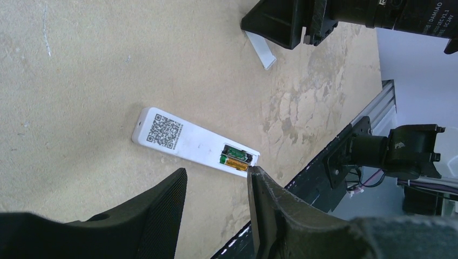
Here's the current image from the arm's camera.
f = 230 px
[request] Judging by the image, how wide do you think the white remote control is?
[reply] 3.5 cm.
[request] How far away from the viewer does the white remote control sit?
[reply] 22.6 cm.
